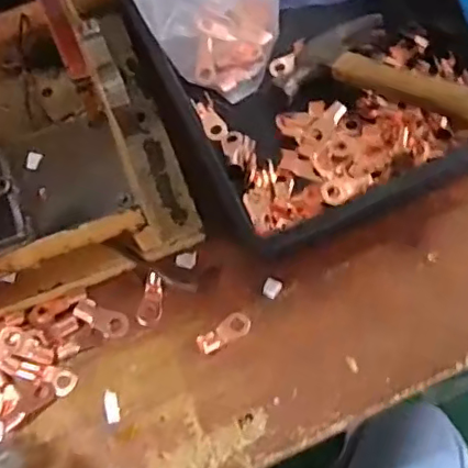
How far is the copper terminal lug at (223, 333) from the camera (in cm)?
45.1
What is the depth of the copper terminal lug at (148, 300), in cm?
47.0
